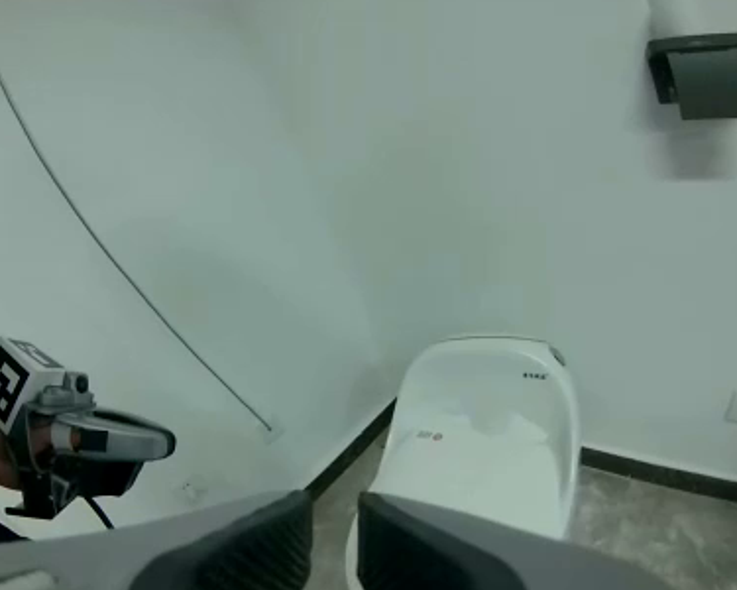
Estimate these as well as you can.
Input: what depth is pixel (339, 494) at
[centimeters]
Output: 106.0
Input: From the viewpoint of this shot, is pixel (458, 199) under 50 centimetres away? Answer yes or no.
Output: No.
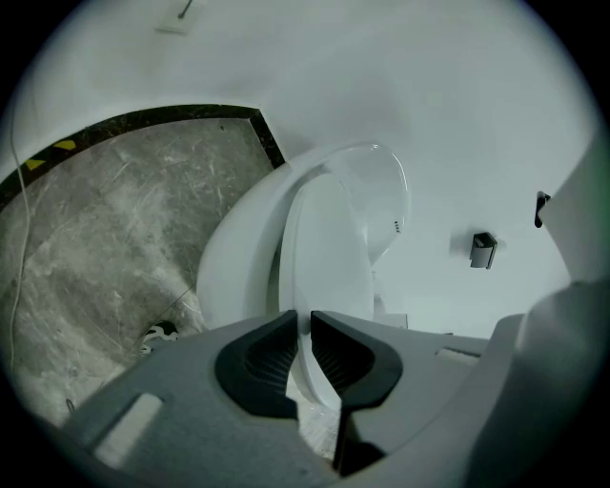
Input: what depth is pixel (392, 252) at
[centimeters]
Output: 80.9
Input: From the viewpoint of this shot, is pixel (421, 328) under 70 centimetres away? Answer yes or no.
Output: No.
